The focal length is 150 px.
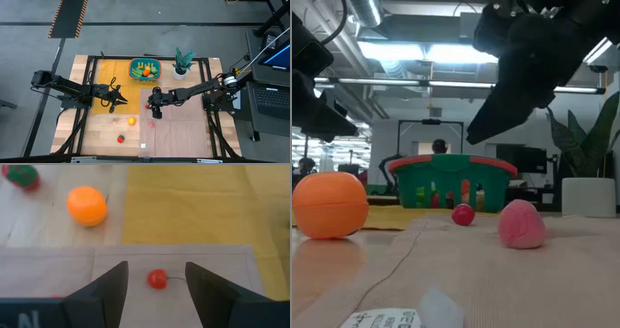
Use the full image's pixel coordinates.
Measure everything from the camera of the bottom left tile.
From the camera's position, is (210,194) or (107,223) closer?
(107,223)

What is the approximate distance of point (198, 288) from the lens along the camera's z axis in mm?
88

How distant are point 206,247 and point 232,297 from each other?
0.162 meters

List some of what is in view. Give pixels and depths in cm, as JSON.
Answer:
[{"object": "stem", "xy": [175, 277], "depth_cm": 20.3}]

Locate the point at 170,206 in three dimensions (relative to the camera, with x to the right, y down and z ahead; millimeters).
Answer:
(42, -62, 237)

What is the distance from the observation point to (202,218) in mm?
230

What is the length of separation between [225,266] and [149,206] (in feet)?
0.469

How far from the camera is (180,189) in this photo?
0.250 meters

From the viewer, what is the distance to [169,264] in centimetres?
20.4

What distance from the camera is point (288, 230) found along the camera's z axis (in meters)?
0.222

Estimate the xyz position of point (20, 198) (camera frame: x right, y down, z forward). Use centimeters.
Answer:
(-20.5, -7.8, 24.2)

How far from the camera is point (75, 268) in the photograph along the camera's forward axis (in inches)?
8.18

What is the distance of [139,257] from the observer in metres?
0.207

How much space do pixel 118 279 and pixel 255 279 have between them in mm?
207

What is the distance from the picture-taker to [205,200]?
0.242m

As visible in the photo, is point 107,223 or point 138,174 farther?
point 138,174

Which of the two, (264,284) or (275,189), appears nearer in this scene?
(264,284)

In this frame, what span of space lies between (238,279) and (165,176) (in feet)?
0.655
